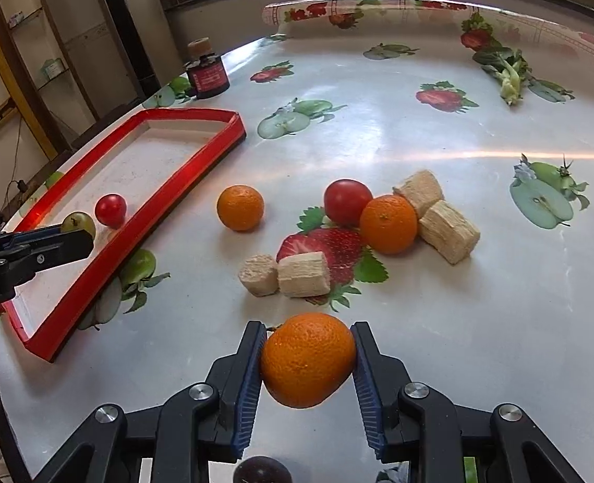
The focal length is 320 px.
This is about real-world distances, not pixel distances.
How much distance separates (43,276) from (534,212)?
0.458m

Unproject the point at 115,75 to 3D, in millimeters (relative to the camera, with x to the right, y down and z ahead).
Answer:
(-1272, -1163, 1763)

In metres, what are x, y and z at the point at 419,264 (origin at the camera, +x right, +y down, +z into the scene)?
(0.078, 0.014, 0.193)

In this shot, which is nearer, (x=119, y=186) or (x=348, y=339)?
(x=348, y=339)

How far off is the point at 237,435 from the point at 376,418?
3.4 cm

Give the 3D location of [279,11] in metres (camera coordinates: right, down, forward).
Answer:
(-0.037, -0.451, 0.511)

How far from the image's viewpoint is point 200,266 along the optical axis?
227 millimetres

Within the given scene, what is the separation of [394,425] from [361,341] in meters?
0.036

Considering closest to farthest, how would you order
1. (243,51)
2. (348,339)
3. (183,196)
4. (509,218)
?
(348,339), (509,218), (183,196), (243,51)

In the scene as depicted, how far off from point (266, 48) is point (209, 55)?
179 mm

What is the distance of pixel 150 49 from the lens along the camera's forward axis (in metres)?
1.567

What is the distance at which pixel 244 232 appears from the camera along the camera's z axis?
0.241m

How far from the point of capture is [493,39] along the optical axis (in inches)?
15.85

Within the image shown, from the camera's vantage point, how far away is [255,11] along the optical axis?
1.405m

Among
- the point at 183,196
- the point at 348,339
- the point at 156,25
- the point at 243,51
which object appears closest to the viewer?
the point at 348,339

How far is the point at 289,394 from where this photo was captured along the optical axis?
9.1 cm

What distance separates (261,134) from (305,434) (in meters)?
0.289

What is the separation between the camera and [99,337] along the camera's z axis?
20.3cm

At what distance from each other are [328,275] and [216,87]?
1.258 ft

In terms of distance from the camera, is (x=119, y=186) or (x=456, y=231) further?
(x=119, y=186)

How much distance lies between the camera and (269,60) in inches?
20.34

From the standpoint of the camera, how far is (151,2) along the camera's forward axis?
1409 millimetres
